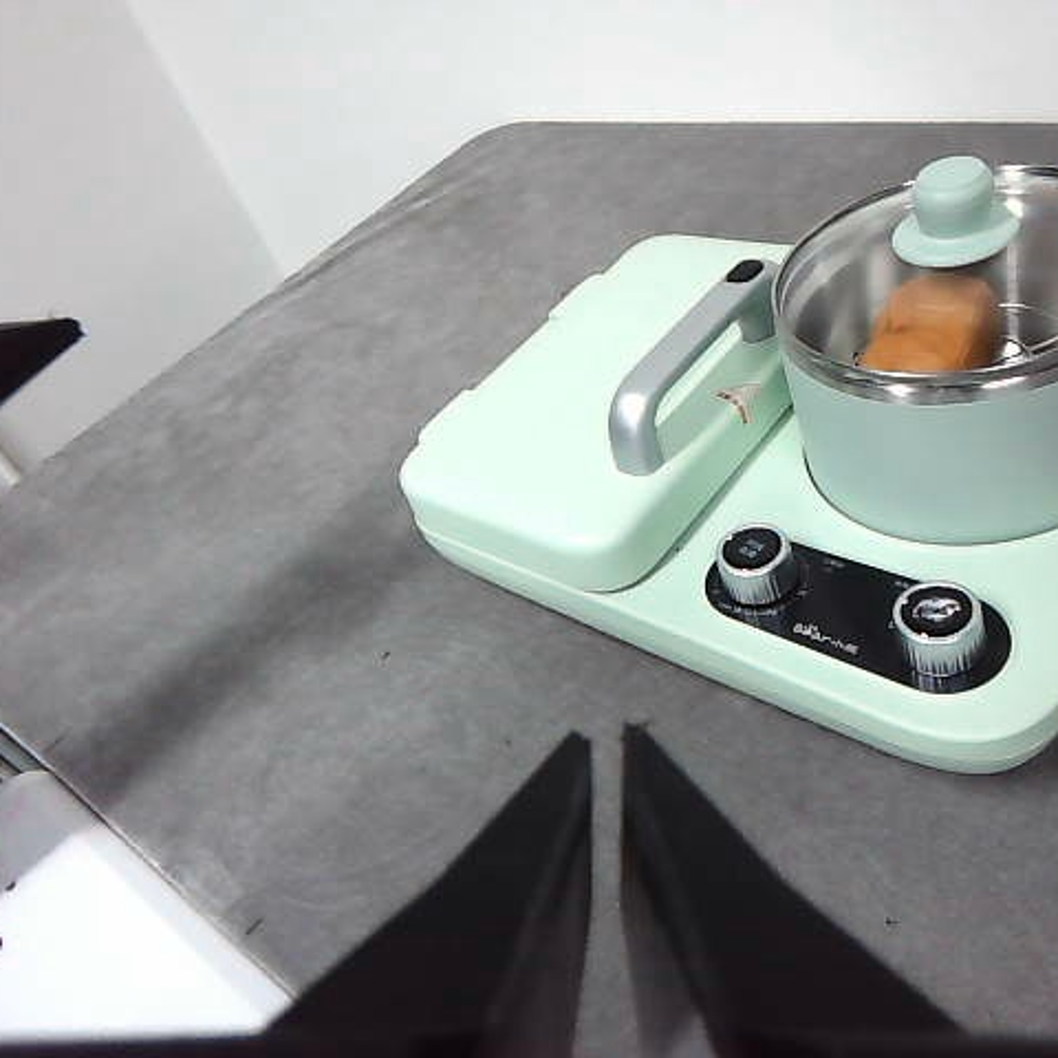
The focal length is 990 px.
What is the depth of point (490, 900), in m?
0.082
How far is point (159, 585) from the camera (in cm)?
68.6
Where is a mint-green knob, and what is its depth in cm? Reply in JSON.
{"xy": [959, 225], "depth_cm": 39.1}
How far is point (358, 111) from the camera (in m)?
1.272
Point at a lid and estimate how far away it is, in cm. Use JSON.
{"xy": [964, 285], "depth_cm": 41.6}
